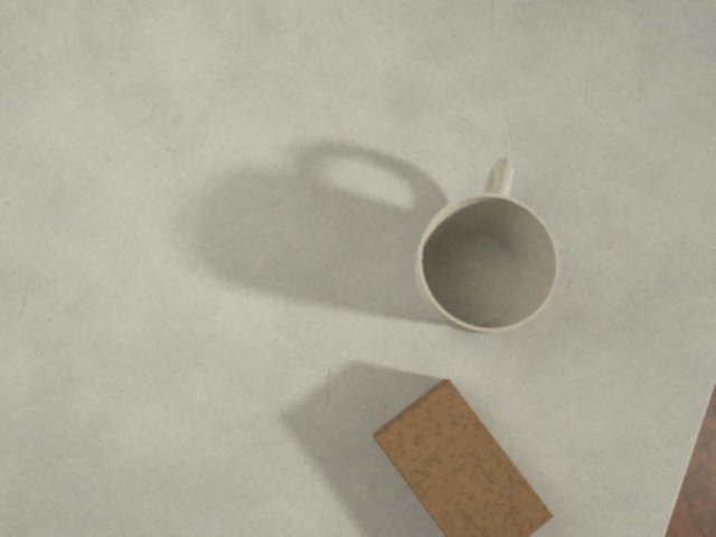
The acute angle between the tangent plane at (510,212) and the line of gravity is 2°.
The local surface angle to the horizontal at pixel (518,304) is 81°.
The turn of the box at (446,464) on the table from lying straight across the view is 53°.
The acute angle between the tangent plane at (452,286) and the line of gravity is 90°.
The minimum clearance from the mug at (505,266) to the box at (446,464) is 2.9 centimeters.
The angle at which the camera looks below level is 80°.
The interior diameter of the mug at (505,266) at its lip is 7.2 centimeters.
